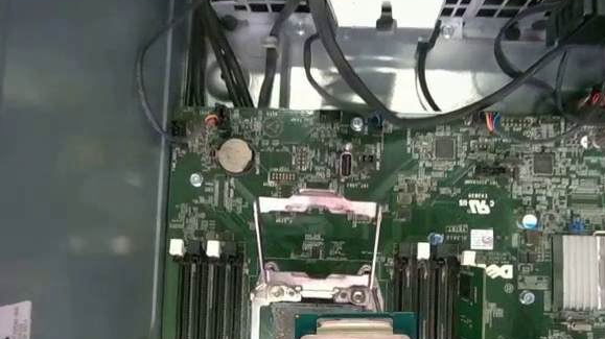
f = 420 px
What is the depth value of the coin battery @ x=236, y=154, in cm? The coin battery @ x=236, y=154 sits about 24.0 cm away.
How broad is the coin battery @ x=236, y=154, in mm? Around 21 mm across.
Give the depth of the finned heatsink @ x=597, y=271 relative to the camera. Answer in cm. I'd say 22.5 cm.
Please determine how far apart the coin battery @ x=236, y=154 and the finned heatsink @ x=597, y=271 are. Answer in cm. ~21.1 cm
